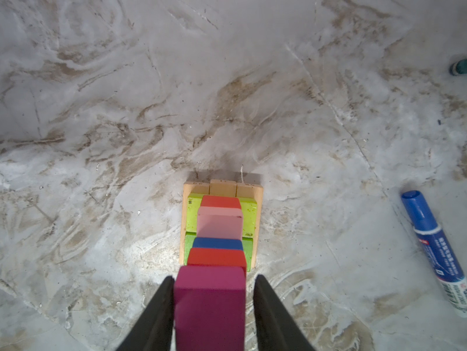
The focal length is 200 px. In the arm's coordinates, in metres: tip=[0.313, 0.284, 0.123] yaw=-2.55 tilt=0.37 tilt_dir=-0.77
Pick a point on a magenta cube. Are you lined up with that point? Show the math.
Magenta cube: pixel (209, 292)
Spot straight below the gripper: (212, 287)
Gap right in the picture ≈ 0.000 m
Gap up in the picture ≈ 0.007 m (as if seen from straight overhead; perspective puts the point's pixel below the landing spot)
Picture right, in the arm's axes = (cos(yaw), sin(yaw)) = (cos(-2.55), sin(-2.55)) = (-0.830, -0.558)
Picture up, in the arm's axes = (-sin(yaw), cos(yaw)) = (0.558, -0.830)
Move = gap right × picture right + gap up × picture up = 0.000 × (-0.830, -0.558) + 0.007 × (0.558, -0.830) = (0.004, -0.006) m
Target = tip + move = (0.313, 0.284) + (0.004, -0.006) = (0.317, 0.278) m
Length of the move = √(0.004² + (-0.006)²) = 0.007 m
Lined up (within 0.02 m)? 0.007 < 0.02, so yes
